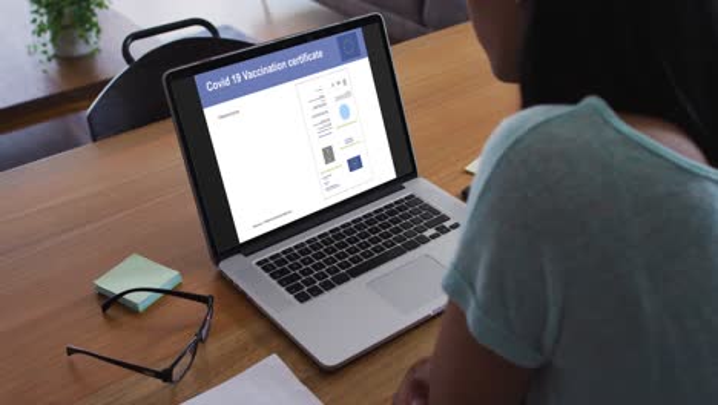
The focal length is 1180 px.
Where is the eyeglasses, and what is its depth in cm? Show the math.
Position in the image: (180, 359)
Opposite edges: (68, 355), (210, 324)
Span in the image = √((210 - 68)² + (355 - 324)²) = 145 px
True span ≈ 14.5 cm
Depth = focal length × true span / span in the image = 1180 × 14.5 / 145 = 118.0 cm
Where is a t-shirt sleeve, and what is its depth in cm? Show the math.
Position in the image: (505, 256)
Opposite edges: (499, 131), (511, 361)
Span in the image = √((511 - 499)² + (361 - 131)²) = 230 px
True span ≈ 17.7 cm
Depth = focal length × true span / span in the image = 1180 × 17.7 / 230 = 90.8 cm
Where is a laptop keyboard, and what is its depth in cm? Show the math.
Position in the image: (355, 247)
Opposite edges: (272, 278), (442, 214)
Span in the image = √((442 - 272)² + (278 - 214)²) = 182 px
True span ≈ 20.0 cm
Depth = focal length × true span / span in the image = 1180 × 20.0 / 182 = 129.7 cm
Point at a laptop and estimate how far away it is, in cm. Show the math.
Position in the image: (315, 186)
Opposite edges: (250, 48), (385, 339)
Span in the image = √((385 - 250)² + (339 - 48)²) = 321 px
True span ≈ 35.3 cm
Depth = focal length × true span / span in the image = 1180 × 35.3 / 321 = 129.8 cm
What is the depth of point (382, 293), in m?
1.23
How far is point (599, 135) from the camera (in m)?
0.89
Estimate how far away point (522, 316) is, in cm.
91.0
